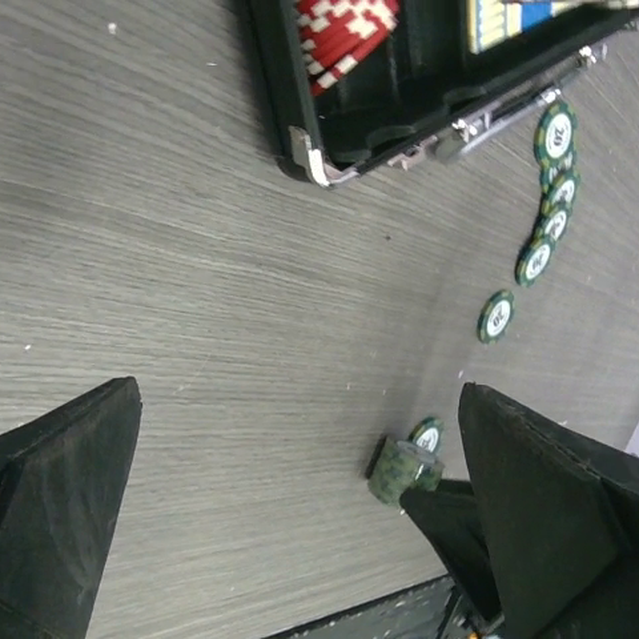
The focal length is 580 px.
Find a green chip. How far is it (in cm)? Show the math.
Pixel: (497, 313)
Edges: (483, 343), (508, 291)
Size in pixels = √((508 - 483)² + (343 - 291)²) = 58 px
True size ≈ 3.9 cm
Distance = focal length × true size / size in pixels = 580 × 3.9 / 58 = 39.0 cm
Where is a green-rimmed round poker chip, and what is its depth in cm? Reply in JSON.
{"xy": [555, 129], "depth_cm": 35.7}
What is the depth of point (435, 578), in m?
0.508
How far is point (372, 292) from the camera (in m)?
0.304
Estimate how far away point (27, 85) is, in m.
0.167
